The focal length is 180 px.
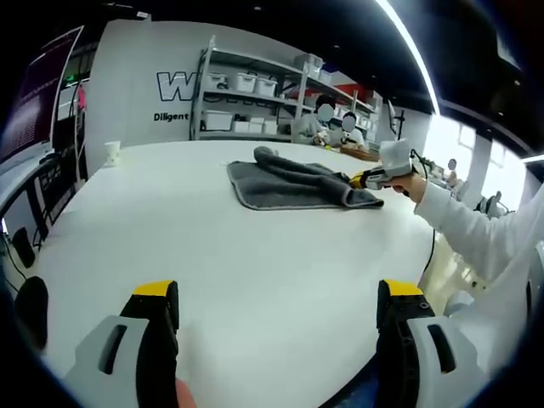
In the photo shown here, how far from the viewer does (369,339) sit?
11.6 cm

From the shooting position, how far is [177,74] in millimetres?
1767

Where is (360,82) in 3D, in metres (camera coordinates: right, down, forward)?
(2.344, -3.353, 3.679)

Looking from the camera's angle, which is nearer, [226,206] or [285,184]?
[226,206]

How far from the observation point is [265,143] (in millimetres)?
1202

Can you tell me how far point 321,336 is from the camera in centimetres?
12.4

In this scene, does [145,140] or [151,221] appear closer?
[151,221]

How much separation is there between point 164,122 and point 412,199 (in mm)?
2781

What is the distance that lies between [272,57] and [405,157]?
10.607 feet

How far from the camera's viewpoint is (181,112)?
6.876 feet

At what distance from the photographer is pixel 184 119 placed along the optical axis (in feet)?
7.135

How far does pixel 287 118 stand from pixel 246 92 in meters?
1.302

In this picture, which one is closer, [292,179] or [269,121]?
[292,179]

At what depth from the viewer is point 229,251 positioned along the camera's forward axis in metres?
0.212

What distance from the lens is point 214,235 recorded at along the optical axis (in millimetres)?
234

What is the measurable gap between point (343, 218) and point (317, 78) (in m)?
3.092

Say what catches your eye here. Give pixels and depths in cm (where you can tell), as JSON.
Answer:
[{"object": "towel", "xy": [293, 183]}, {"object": "white table", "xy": [255, 255], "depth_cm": 21.3}, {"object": "shelving", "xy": [255, 102], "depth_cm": 268.3}, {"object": "cup", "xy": [112, 153]}]

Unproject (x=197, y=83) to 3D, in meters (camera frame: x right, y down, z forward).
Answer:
(-1.099, -1.712, 1.960)
